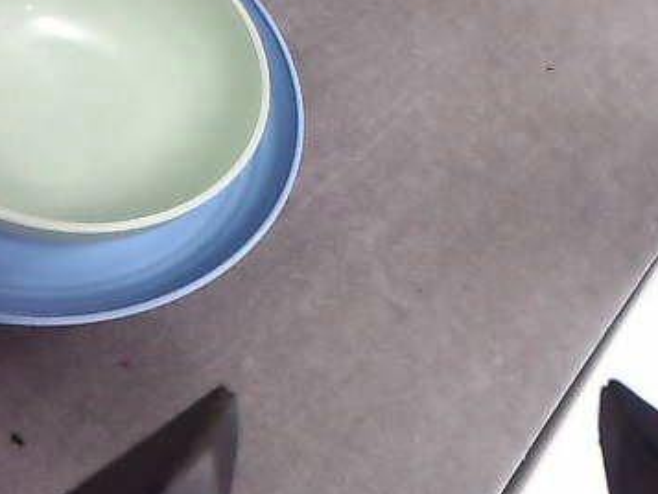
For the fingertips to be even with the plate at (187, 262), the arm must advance 6.9 inches.
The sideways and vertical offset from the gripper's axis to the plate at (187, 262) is 3.4 inches to the left and 2.2 inches down.
